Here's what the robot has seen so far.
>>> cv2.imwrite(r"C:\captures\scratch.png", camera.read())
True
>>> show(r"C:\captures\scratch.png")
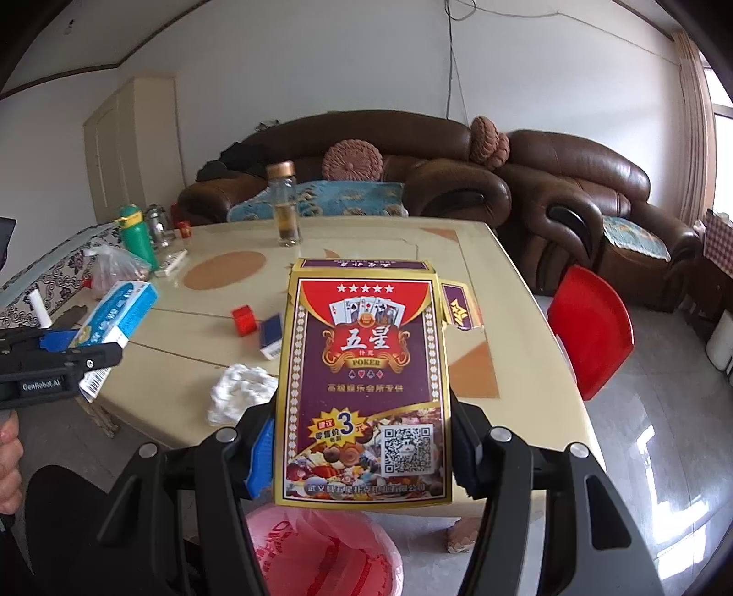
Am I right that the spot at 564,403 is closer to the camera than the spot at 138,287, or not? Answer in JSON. {"result": false}
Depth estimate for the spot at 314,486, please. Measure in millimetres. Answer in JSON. {"result_mm": 75}
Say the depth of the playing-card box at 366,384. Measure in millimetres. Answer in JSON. {"result_mm": 90}
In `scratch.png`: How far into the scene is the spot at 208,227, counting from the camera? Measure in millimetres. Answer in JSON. {"result_mm": 924}
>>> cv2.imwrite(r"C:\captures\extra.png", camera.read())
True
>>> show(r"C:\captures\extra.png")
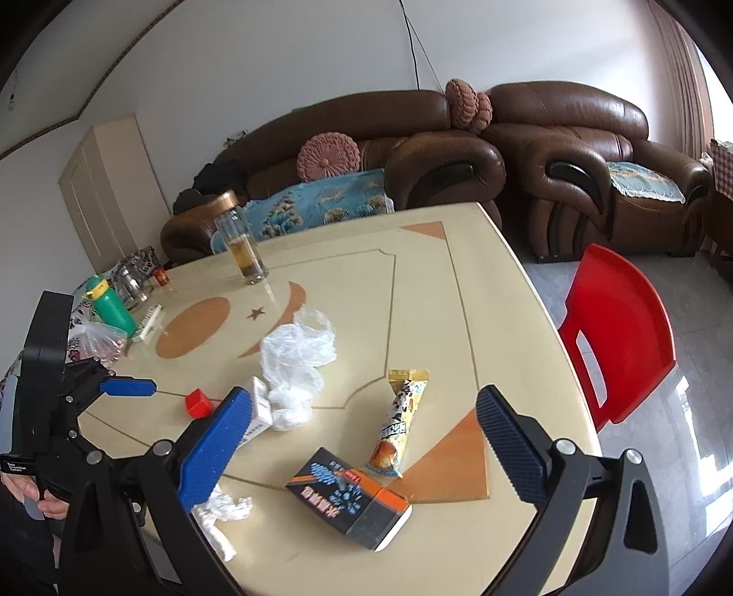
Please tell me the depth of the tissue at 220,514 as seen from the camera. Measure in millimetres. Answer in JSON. {"result_mm": 179}
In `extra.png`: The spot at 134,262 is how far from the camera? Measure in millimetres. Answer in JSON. {"result_mm": 1506}
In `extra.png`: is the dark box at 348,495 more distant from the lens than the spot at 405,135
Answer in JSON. {"result": false}
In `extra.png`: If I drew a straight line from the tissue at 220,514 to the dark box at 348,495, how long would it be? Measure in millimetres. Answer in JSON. {"result_mm": 123}
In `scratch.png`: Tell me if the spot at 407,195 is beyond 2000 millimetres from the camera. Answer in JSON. {"result": false}
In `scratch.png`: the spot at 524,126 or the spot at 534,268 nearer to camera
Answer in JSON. {"result": "spot at 534,268"}
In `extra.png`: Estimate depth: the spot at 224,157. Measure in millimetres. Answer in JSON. {"result_mm": 1630}
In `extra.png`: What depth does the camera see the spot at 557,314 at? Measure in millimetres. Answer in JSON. {"result_mm": 880}
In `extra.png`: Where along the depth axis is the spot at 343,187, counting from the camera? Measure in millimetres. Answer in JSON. {"result_mm": 1204}
